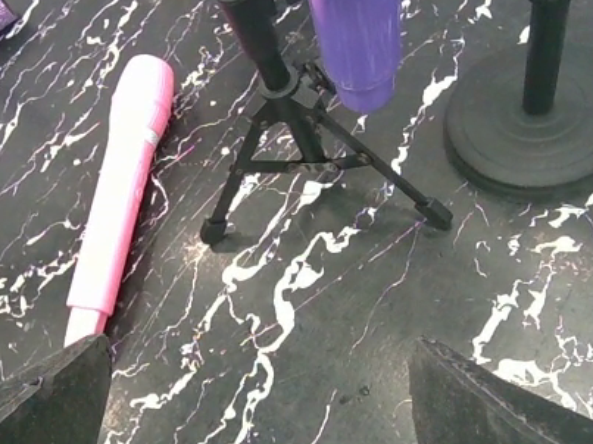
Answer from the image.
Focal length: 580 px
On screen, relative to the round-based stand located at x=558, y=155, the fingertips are lower.
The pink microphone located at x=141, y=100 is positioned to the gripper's left.
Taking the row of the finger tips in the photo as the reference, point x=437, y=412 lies below it.
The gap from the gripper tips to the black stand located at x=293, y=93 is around 7.8 in.
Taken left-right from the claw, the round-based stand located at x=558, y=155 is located 6.8 in to the right.
